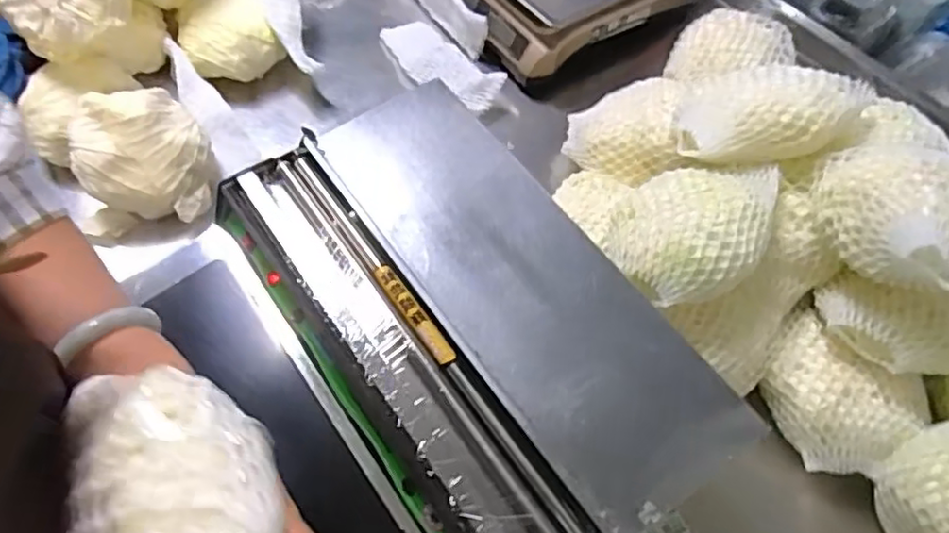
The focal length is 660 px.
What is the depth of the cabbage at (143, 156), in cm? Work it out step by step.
Edges: (69, 162), (217, 162)
Actual span ≈ 18.4 cm
Span in the image = 217 − 69 = 148 px
Depth = focal length × actual span ÷ span in the image = 660 × 18.4 ÷ 148 = 82.1 cm
